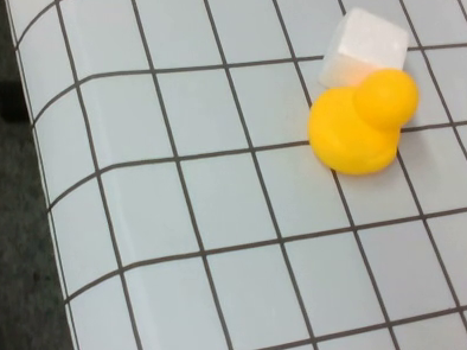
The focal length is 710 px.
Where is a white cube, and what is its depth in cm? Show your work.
Position in the image: (364, 43)
Edges: (331, 42), (390, 68)
Size in pixels = sqrt((390 - 331)^2 + (68 - 42)^2) = 64 px
Physical size: about 3.5 cm
Depth = focal length * physical size / size in pixels = 710 * 3.5 / 64 = 38.8 cm
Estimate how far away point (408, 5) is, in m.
0.44
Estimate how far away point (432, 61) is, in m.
0.43
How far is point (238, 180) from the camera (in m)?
0.37
